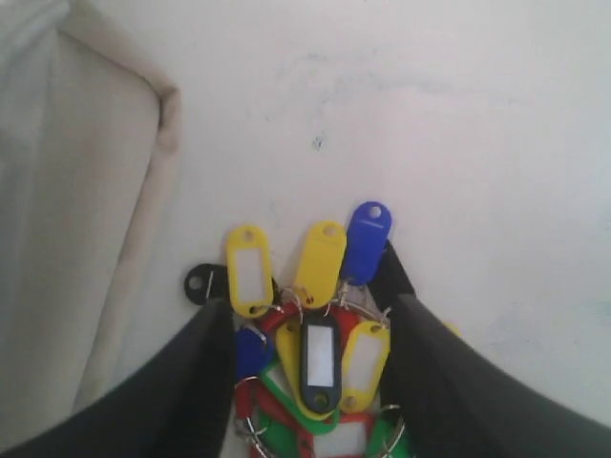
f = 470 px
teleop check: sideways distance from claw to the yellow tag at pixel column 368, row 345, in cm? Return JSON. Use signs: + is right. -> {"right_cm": 3.1}
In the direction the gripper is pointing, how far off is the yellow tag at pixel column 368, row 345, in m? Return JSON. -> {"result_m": 0.095}
